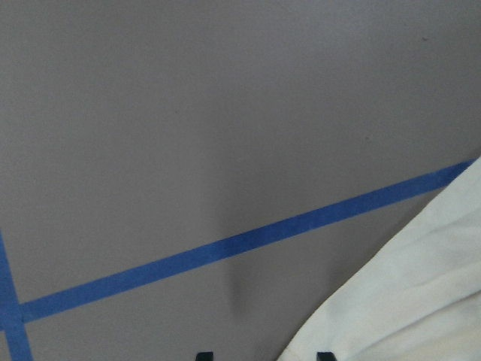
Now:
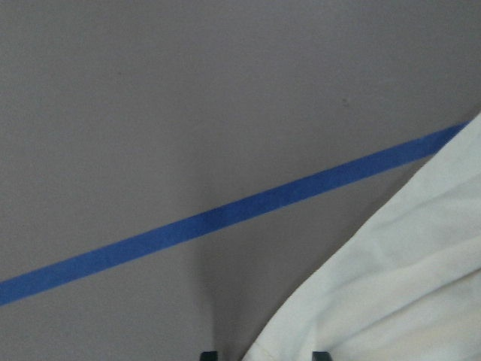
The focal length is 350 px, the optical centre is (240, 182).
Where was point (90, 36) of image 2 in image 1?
[151, 78]
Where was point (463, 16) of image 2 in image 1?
[471, 67]
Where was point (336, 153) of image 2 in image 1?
[359, 184]
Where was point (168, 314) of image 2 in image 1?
[211, 321]
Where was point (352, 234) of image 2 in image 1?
[373, 255]
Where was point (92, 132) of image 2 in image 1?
[150, 160]
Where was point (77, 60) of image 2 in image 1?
[140, 98]
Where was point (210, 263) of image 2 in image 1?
[249, 277]
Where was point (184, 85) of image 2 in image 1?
[230, 122]
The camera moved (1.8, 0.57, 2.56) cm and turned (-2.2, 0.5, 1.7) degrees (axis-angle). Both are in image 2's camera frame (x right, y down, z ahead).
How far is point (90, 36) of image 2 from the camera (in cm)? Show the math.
Match in image 1: (151, 78)
Lens distortion: small
Corrected for the turn = (151, 78) rotated by (2.2, -0.5, -1.7) degrees = (143, 66)
Shift in x = 143 - 90 = 53 px
Pixels from centre = 143 - 240 = -97 px
Depth = (focal length * move right - pixels from centre * move ahead) / shift = (350 * 1.8 - (-97) * 2.56) / 53 = (630 - (-248.32)) / 53 = 878.32 / 53 = 16.6 cm
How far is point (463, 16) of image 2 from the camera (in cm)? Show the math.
Match in image 1: (471, 67)
Lens distortion: small
Corrected for the turn = (471, 67) rotated by (2.2, -0.5, -1.7) degrees = (466, 46)
Shift in y = 46 - 16 = 30 px
Pixels from centre = 46 - 182 = -136 px
Depth = (focal length * move down - pixels from centre * move ahead) / shift = (350 * 0.57 - (-136) * 2.56) / 30 = (199.5 - (-348.16)) / 30 = 547.66 / 30 = 18.3 cm
